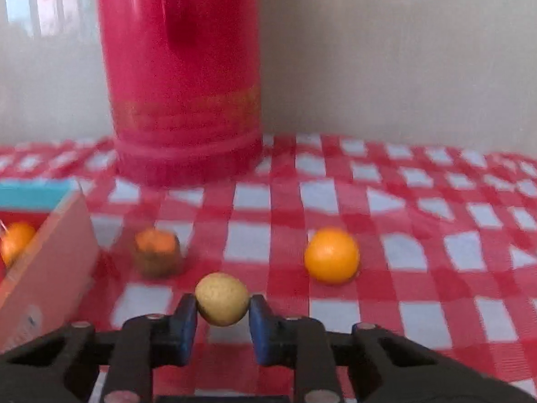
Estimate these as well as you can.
Input: If this photo were placed immediately to the left of another photo, would the red flask at 182,49 be closer to the join than to this photo's outer edge?
Output: no
Input: A robot ignoring depth compares the image sizes of the small yellowish fruit at 221,299 and the brown fruit at 158,255. Would it overestimate or underestimate the true size of the small yellowish fruit at 221,299 relative to the brown fruit at 158,255?
Output: overestimate
Input: With pixel columns counted from the left edge, is the box at 49,278's column minus the centre column positive or negative?
Output: negative
Input: With one ping from a sonar on the camera, would it pick up the echo off the small yellowish fruit at 221,299 before the one off the red flask at 182,49?
Output: yes
Input: After rotating the image 180 degrees, would the red flask at 182,49 be shown lower than the small yellowish fruit at 221,299?
Output: yes
Input: Which side edge of the frame is the red flask at 182,49 closest to: left or right?
Output: left
